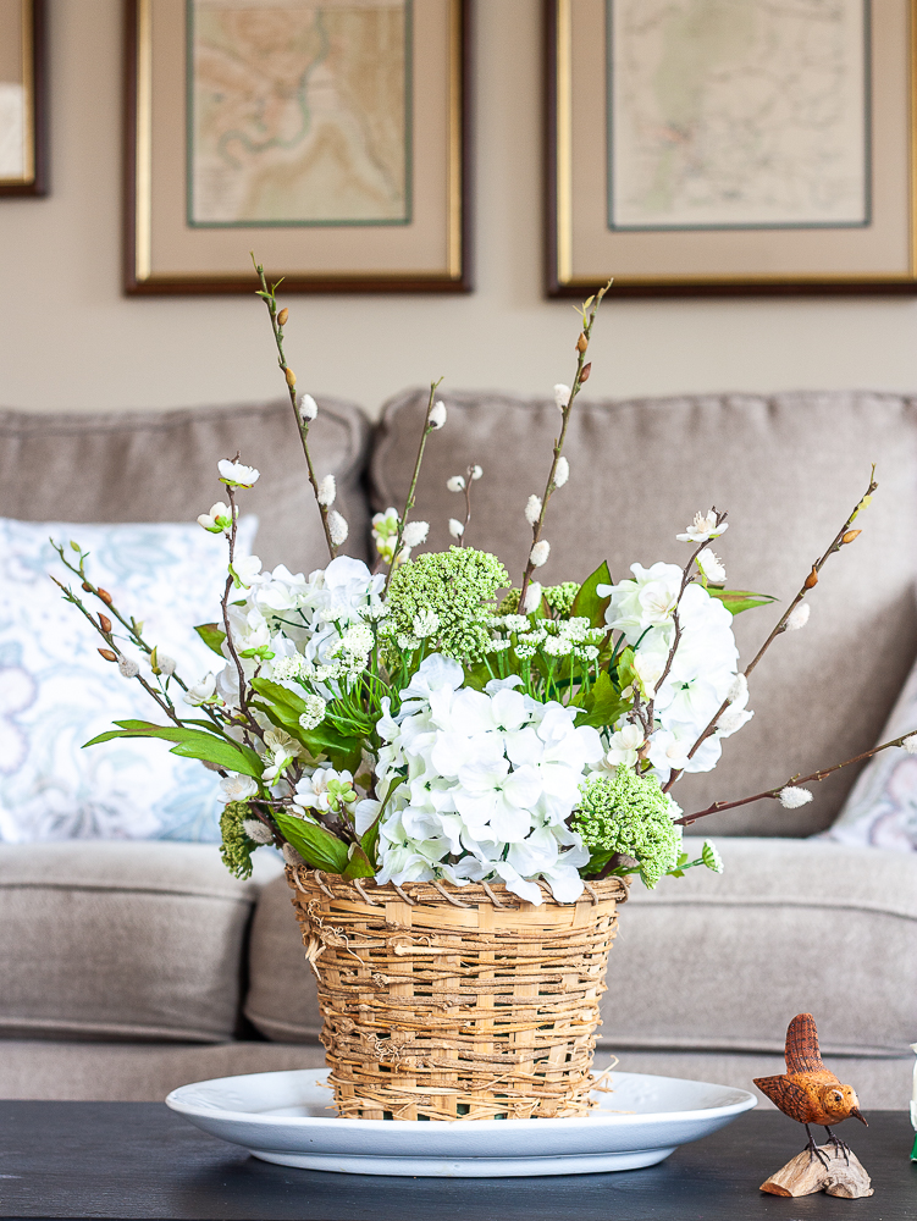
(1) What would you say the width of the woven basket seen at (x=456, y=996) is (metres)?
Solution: 0.2
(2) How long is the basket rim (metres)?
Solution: 0.2
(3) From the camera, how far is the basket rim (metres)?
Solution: 1.2
